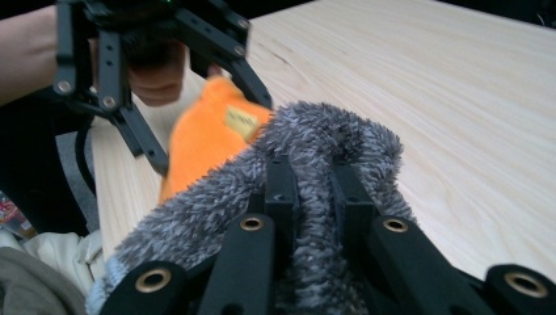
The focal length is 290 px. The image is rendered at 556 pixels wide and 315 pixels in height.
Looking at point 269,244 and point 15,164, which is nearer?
point 269,244

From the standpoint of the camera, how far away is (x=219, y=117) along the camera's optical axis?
145 mm

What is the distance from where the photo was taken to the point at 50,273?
0.279m

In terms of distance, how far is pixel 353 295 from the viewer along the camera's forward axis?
0.245ft

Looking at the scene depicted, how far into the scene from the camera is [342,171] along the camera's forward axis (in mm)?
89

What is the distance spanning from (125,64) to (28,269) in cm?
24.5

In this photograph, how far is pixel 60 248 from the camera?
12.16 inches

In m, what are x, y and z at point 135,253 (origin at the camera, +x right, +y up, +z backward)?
(-0.041, -0.028, -0.081)

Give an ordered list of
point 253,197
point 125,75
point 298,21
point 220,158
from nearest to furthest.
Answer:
point 253,197, point 220,158, point 125,75, point 298,21

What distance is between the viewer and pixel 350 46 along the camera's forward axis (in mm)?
423

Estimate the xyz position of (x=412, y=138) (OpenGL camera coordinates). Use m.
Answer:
(0.127, 0.018, -0.268)

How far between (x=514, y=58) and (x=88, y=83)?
45.4cm

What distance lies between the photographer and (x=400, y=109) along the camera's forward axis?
0.302m

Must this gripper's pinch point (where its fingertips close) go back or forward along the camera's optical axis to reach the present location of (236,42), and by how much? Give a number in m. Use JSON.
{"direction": "forward", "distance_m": 0.067}

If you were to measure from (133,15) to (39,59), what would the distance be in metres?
0.146

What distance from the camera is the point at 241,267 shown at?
0.183ft

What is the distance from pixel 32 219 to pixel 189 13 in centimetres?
39.7

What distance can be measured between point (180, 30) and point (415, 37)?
374 mm

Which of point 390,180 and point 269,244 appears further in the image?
point 390,180

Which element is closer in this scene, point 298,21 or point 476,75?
point 476,75

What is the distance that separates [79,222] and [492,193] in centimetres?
52.0

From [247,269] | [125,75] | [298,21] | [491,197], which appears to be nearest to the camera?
[247,269]

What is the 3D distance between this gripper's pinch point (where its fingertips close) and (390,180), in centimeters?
3.3

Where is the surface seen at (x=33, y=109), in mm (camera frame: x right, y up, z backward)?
(-263, 51, -305)

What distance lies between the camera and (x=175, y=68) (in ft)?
0.708

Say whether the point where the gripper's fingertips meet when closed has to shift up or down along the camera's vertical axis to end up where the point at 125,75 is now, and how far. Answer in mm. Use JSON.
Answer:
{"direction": "up", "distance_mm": 53}

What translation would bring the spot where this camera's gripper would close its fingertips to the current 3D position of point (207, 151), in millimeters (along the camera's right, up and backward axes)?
(-42, 9, -21)
